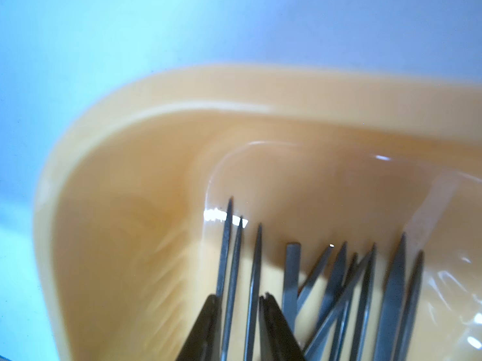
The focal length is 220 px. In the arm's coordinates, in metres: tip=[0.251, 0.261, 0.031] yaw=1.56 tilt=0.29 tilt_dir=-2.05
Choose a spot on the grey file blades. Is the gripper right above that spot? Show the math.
Grey file blades: at (290, 276)
Where the gripper would land: (246, 273)
Error right in the image ≈ 0.022 m
Error up in the image ≈ 0.004 m
Image right, in the arm's axes = (cos(yaw), sin(yaw)) = (cos(1.56), sin(1.56)) = (0.011, 1.000)
Image up, in the arm's axes = (-sin(yaw), cos(yaw)) = (-1.000, 0.011)
Move = error right × image right + error up × image up = 0.022 × (0.011, 1.000) + 0.004 × (-1.000, 0.011) = (-0.004, 0.022) m
New position = tip + move = (0.251, 0.261) + (-0.004, 0.022) = (0.247, 0.283) m
Length of the move = √((-0.004)² + 0.022²) = 0.022 m
Lined up (within 0.02 m)? 0.022 ≥ 0.02, so no
